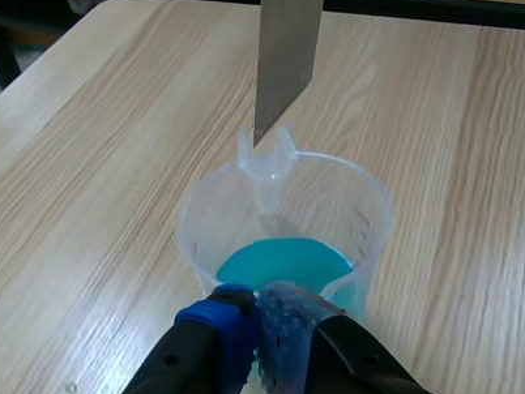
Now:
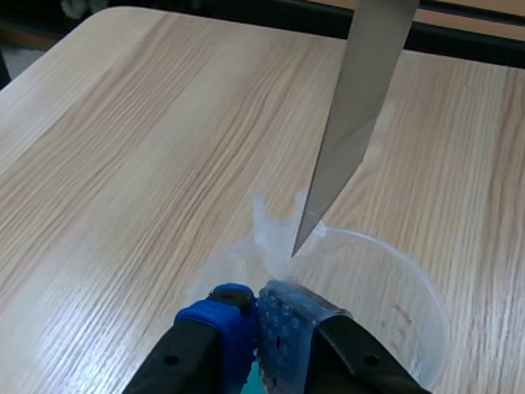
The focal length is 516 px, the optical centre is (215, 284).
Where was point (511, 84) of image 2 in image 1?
[484, 38]
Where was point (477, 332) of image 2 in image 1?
[445, 249]
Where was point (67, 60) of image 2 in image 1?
[77, 45]
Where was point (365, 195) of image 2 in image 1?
[347, 143]
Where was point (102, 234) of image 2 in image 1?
[115, 188]
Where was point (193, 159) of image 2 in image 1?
[194, 122]
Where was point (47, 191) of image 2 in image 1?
[66, 156]
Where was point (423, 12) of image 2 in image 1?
out of view
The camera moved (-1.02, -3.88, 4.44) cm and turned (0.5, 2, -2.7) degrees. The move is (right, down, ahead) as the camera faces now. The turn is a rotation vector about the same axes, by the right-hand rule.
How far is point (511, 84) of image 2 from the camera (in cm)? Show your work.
Match in image 1: (484, 38)
Lens distortion: small
With the camera's turn undone = (484, 38) rotated by (-0.5, -2, 2.7) degrees = (471, 60)
Shift in x = 471 - 511 = -40 px
Pixels from centre = 471 - 215 = 256 px
Depth = (focal length × move right - pixels from centre × move ahead) / shift = (516 × (-1.02) - 256 × 4.44) / (-40) = (-526.32 - 1136.64) / (-40) = -1662.96 / (-40) = 41.6 cm
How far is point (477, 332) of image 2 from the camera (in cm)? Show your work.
Match in image 1: (445, 249)
Lens distortion: small
With the camera's turn undone = (445, 249) rotated by (-0.5, -2, 2.7) degrees = (425, 264)
Shift in y = 264 - 332 = -68 px
Pixels from centre = 264 - 284 = -20 px
Depth = (focal length × move down - pixels from centre × move ahead) / shift = (516 × (-3.88) - (-20) × 4.44) / (-68) = (-2002.08 - (-88.8)) / (-68) = -1913.28 / (-68) = 28.1 cm
